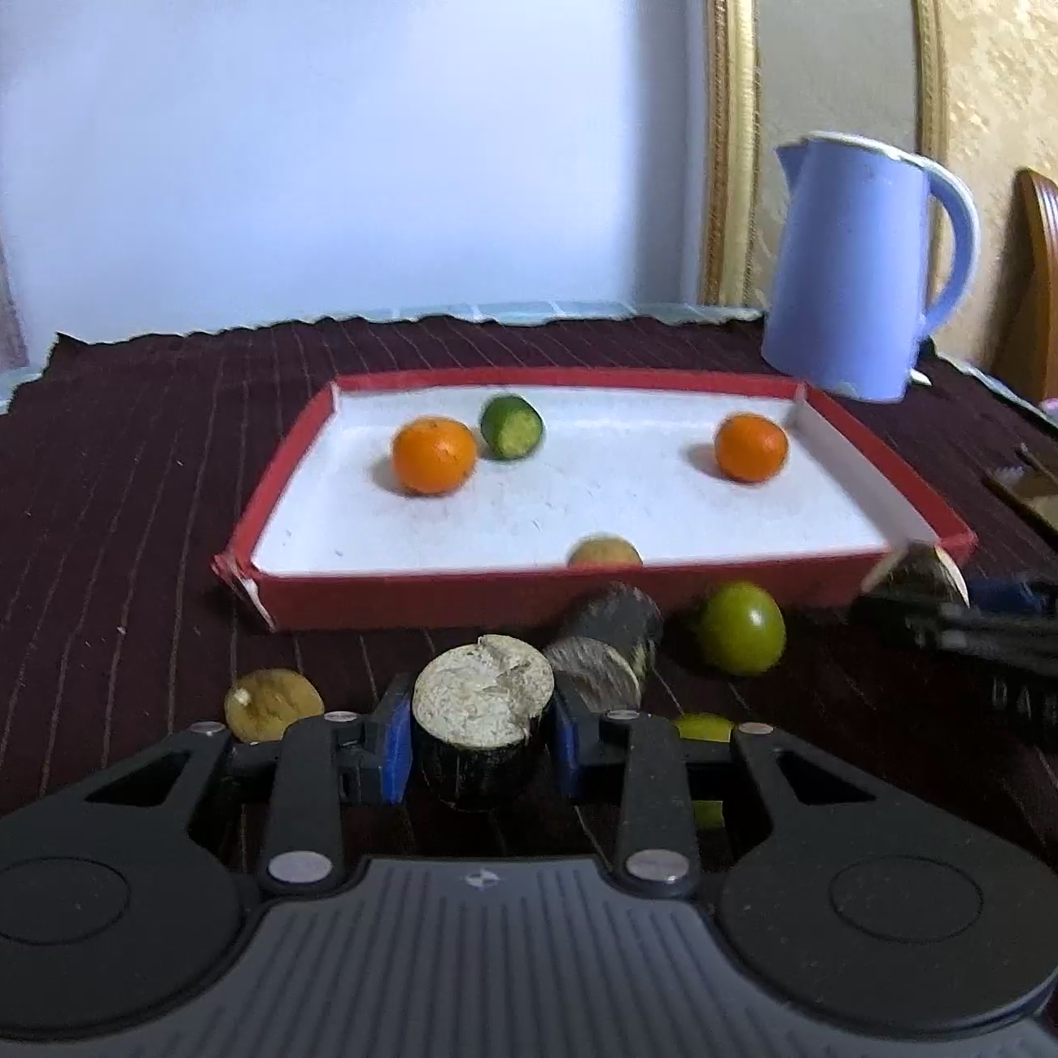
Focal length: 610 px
How wide is the smaller orange @ [435, 453] from the gripper's point of view?
(A) 1.6 inches
(B) 3.0 inches
(C) 10.1 inches
(D) 5.5 inches
(A) 1.6 inches

Is the blue kettle nearer to the camera than the smaller orange @ [435, 453], or the other way round?
(A) the blue kettle
(B) the smaller orange
(B) the smaller orange

what depth is the dark maroon striped cloth at
(A) 4.6 inches
(B) 8.6 inches
(C) 16.2 inches
(B) 8.6 inches

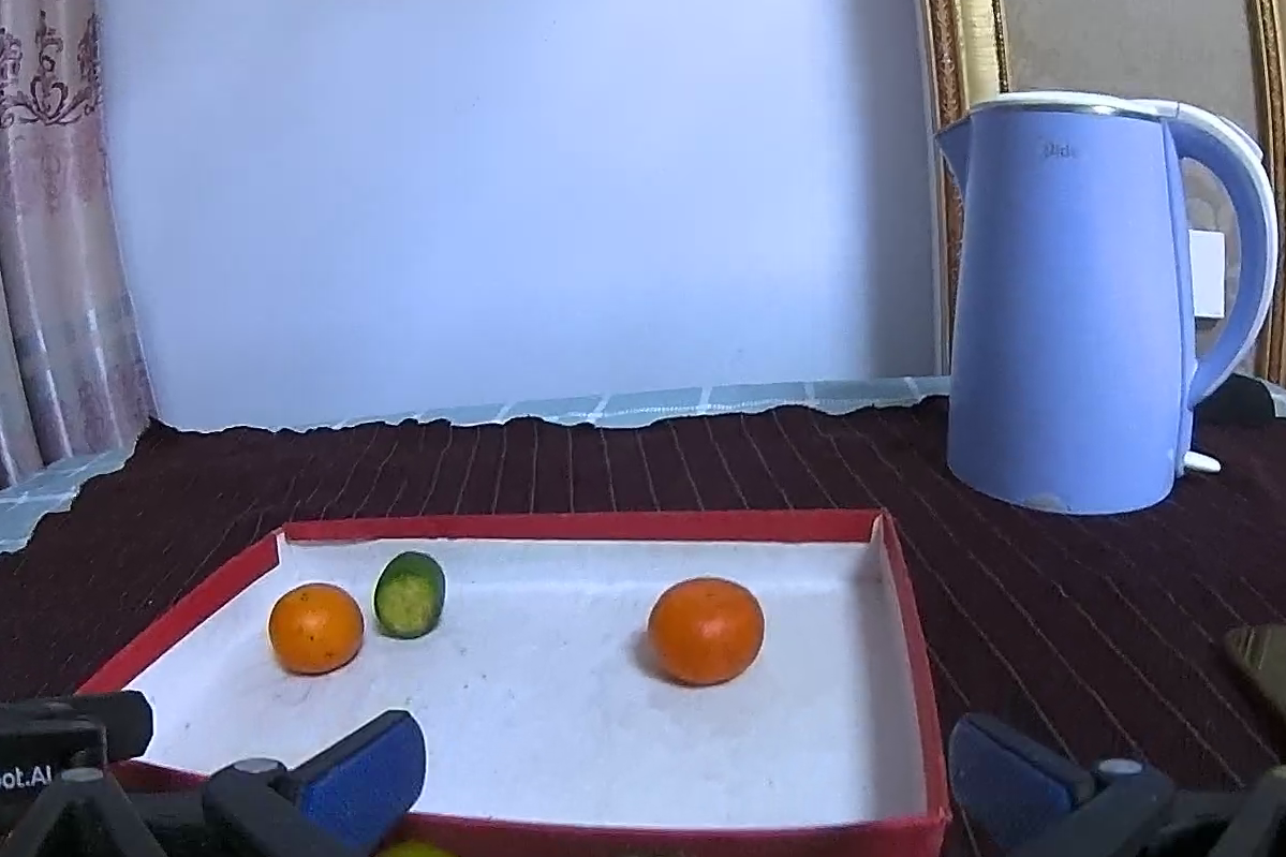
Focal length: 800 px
How wide is the large orange @ [709, 623] from the gripper's point of view?
(A) 1.1 inches
(B) 1.6 inches
(B) 1.6 inches

Is the large orange @ [709, 623] nearer to the camera than the green lime @ [411, 585], or the other way round?
(A) the green lime
(B) the large orange
(B) the large orange

what depth is the dark cloth @ [1078, 629] at
(A) 118.3 inches
(B) 54.8 inches
(C) 11.7 inches
(D) 25.4 inches
(C) 11.7 inches

